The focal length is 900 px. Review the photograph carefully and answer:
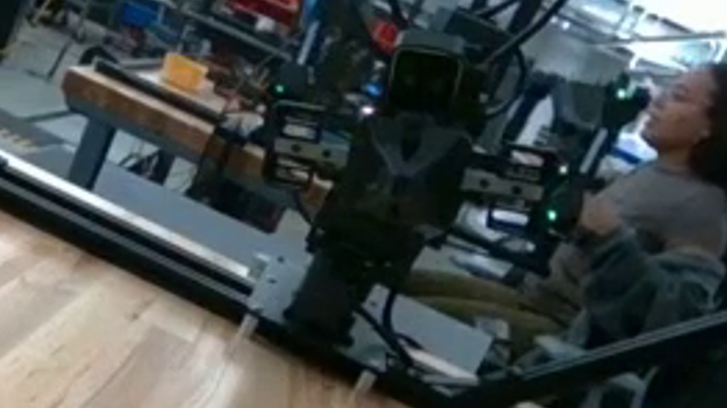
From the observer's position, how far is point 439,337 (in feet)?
5.85

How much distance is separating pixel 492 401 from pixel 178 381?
296mm

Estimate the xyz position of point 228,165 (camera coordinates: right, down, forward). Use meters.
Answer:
(-0.272, -0.078, 1.809)

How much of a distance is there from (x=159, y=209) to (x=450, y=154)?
119.0cm

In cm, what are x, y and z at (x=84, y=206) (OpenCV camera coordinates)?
(-25.7, 0.1, 80.9)

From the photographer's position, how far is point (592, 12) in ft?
16.39

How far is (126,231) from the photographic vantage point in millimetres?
802

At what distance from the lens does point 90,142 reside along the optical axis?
1831mm

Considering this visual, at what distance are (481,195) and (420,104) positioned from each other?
0.237 ft

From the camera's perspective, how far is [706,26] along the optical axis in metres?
5.01

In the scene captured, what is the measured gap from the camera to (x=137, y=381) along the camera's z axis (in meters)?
0.55

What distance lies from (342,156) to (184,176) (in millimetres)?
1345

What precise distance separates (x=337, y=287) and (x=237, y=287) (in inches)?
4.05

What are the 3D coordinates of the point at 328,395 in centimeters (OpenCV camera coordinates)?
(-2.8, 14.9, 69.8)

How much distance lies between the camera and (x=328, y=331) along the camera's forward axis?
0.76 meters

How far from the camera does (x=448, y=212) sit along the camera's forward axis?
0.60 m

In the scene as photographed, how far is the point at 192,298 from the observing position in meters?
0.75
